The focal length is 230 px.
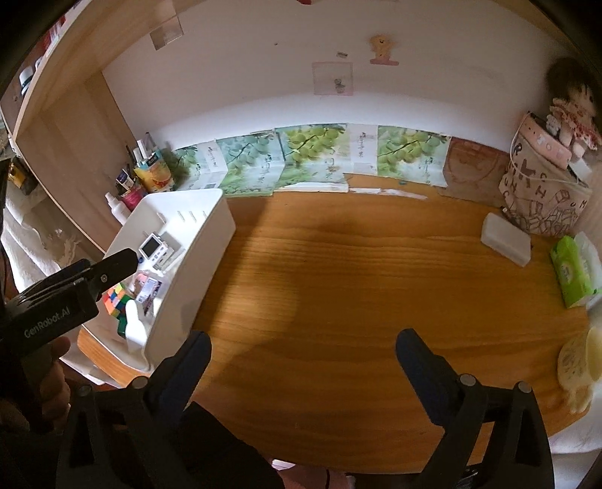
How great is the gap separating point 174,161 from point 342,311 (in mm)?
590

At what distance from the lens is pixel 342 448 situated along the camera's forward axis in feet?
0.686

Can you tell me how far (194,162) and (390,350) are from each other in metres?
0.617

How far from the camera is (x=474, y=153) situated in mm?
354

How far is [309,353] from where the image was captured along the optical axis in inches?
11.05

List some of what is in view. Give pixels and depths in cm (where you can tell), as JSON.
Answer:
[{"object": "cup", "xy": [579, 361]}, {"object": "white bin", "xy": [196, 263], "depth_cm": 31.1}, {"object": "doll", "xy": [572, 104]}, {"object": "white case", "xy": [506, 239]}, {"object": "green tissue pack", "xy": [572, 271]}]

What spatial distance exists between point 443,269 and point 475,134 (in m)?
0.302

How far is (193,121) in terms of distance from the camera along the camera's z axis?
0.419 meters

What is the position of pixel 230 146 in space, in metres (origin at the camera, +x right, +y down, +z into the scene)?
(-0.175, -0.281, 0.476)

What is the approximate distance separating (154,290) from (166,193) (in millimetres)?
199

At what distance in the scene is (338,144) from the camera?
0.435 m

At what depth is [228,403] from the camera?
0.839 ft

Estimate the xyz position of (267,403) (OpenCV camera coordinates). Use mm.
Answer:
(-46, 171, 252)

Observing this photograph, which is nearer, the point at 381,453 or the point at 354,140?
the point at 381,453

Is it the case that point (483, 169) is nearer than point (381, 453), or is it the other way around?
point (381, 453)

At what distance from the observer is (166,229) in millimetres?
458

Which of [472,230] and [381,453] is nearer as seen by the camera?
[381,453]

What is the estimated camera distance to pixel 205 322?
32.3cm
